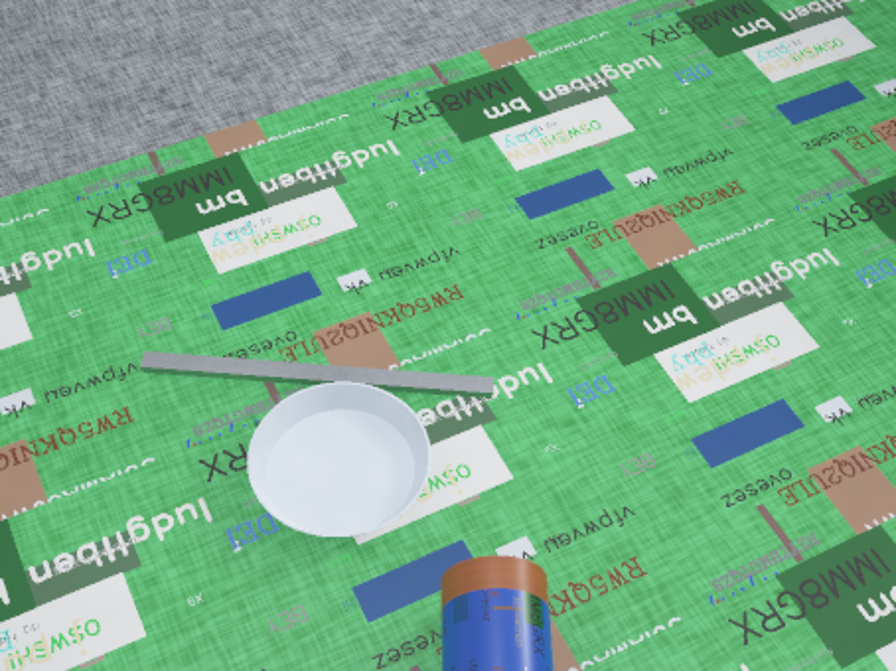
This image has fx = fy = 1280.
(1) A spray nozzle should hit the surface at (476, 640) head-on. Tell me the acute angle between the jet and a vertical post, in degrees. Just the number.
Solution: 24
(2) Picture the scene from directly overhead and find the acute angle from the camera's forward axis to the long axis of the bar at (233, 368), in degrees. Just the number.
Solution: 87
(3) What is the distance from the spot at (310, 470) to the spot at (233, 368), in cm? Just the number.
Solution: 7.2
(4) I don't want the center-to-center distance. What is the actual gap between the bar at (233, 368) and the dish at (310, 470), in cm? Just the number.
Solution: 1.2
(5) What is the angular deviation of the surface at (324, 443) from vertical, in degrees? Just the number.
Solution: 90
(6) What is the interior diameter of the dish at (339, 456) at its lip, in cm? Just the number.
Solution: 8.2
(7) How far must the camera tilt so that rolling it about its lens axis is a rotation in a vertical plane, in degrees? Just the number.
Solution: 52
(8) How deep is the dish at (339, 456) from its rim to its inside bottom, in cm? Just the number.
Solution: 1.2
